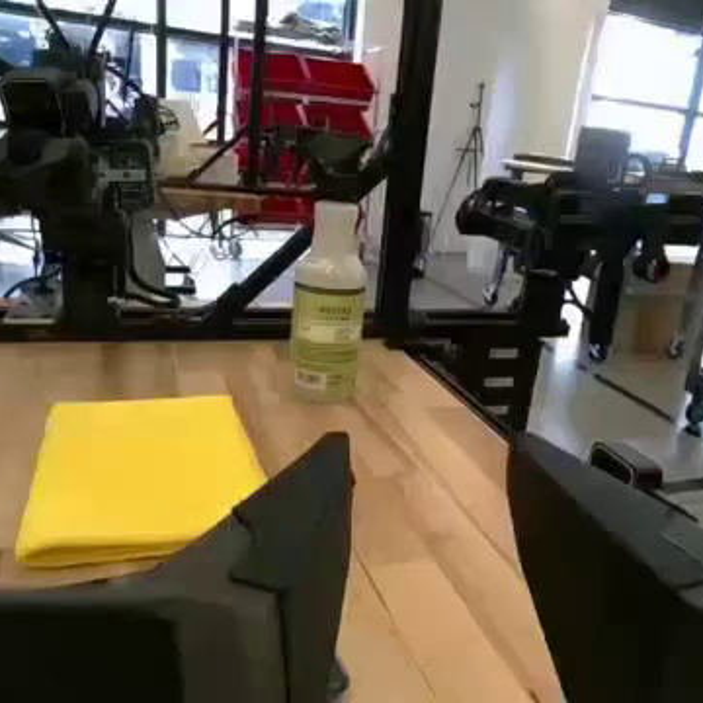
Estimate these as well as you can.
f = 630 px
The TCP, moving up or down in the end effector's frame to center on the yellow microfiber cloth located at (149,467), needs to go 17.2 centimetres down.
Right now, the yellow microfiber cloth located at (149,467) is 38.7 centimetres from the gripper tips.
